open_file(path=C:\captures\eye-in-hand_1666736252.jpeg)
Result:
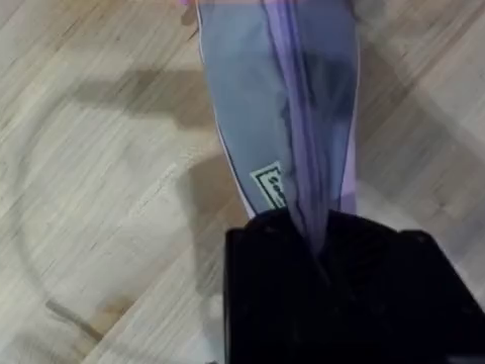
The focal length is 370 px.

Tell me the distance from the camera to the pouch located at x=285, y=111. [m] 0.174 metres
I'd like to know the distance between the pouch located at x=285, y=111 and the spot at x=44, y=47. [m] 0.166 metres
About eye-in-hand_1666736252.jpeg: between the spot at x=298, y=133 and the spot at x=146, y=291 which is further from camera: the spot at x=146, y=291
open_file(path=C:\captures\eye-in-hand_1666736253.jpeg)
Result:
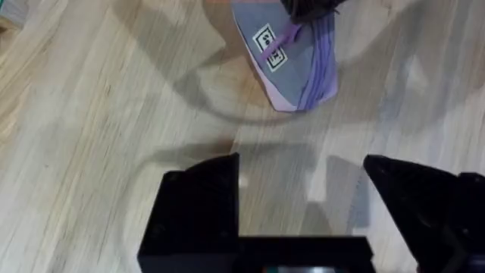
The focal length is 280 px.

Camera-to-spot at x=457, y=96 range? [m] 0.302 metres
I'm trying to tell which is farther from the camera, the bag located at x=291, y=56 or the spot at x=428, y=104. the spot at x=428, y=104
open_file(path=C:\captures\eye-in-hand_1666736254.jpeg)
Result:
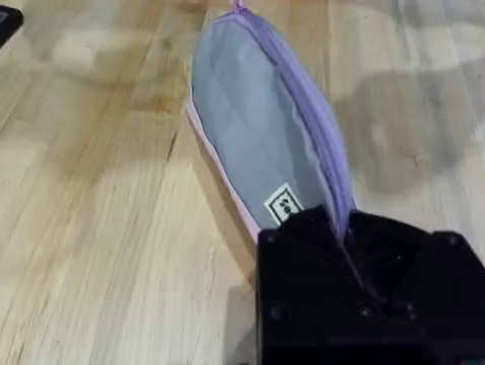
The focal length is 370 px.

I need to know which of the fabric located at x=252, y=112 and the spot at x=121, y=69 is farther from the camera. the spot at x=121, y=69
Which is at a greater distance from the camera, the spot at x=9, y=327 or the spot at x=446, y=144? the spot at x=446, y=144
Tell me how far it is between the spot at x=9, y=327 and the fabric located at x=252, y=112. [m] 0.197 metres
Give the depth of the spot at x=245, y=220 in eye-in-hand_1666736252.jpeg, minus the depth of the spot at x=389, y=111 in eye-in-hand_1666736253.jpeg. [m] -0.040 metres
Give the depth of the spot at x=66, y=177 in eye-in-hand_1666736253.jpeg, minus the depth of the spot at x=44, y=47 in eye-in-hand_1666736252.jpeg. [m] 0.060 metres
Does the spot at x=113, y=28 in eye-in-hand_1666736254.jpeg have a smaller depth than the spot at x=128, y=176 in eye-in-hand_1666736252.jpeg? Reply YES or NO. NO
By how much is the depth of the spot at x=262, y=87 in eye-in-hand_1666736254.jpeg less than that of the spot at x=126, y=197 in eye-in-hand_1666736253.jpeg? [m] 0.067 metres
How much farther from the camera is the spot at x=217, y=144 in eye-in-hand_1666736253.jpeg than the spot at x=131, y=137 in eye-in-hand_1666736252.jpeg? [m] 0.052 metres
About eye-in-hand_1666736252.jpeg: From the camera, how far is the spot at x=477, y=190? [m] 0.281 metres
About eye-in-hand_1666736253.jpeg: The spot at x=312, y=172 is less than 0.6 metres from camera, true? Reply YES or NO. YES
